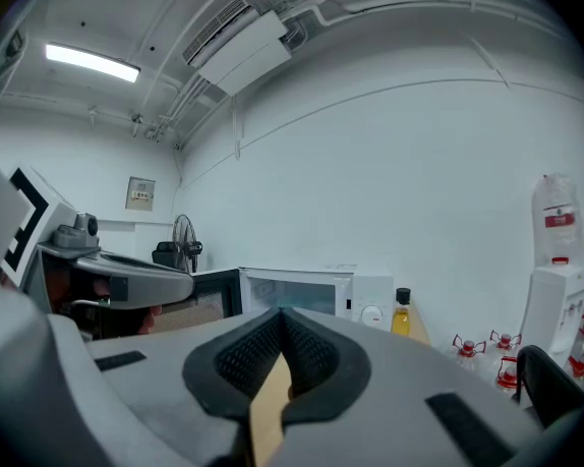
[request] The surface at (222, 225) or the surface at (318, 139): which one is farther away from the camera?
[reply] The surface at (222, 225)
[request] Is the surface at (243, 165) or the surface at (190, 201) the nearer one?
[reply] The surface at (243, 165)
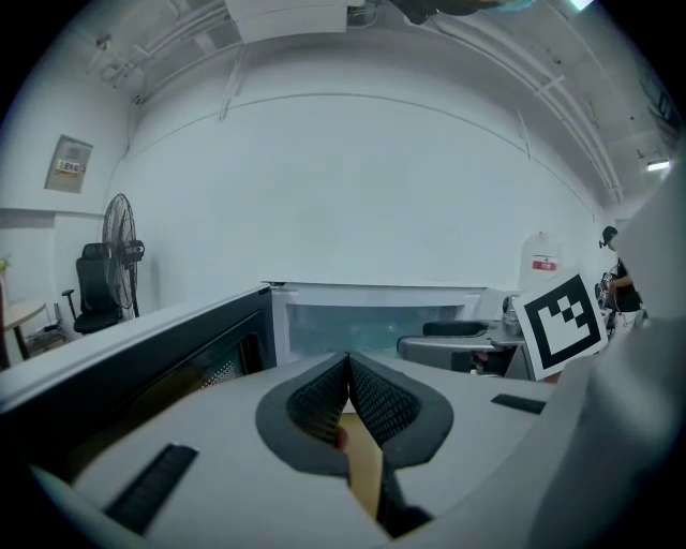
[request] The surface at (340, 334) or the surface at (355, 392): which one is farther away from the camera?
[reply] The surface at (340, 334)
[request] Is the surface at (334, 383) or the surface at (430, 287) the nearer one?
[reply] The surface at (334, 383)
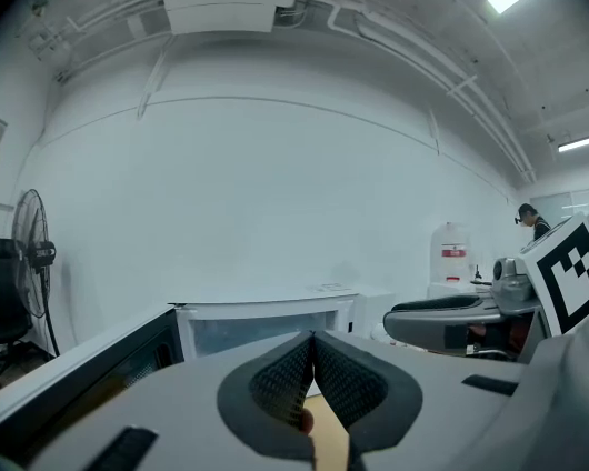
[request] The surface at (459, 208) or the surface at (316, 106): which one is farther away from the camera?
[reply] The surface at (459, 208)
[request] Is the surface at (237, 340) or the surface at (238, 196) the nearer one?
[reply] The surface at (237, 340)
